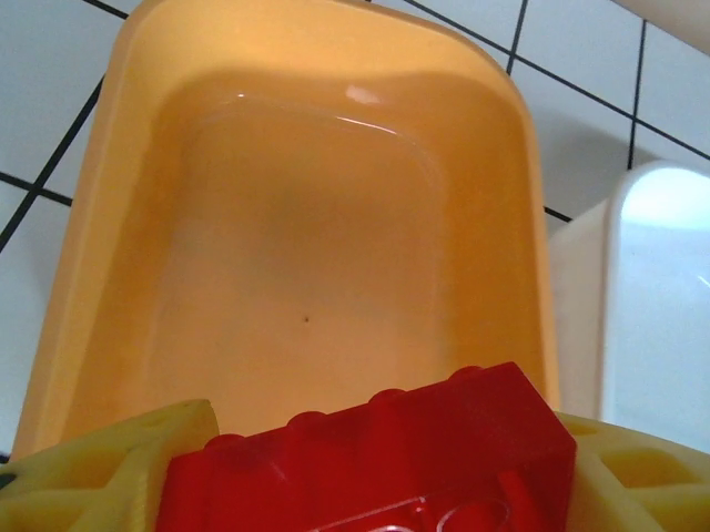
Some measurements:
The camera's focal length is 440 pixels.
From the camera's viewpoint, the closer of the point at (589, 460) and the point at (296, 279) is the point at (589, 460).
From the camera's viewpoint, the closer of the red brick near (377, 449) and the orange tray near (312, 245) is the red brick.
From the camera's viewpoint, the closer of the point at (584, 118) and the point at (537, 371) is the point at (537, 371).
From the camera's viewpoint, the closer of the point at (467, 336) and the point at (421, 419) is the point at (421, 419).
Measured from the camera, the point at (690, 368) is 0.255m away.
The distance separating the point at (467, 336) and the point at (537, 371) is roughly 0.045m.
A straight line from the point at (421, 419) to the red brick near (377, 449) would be 0.007m long.
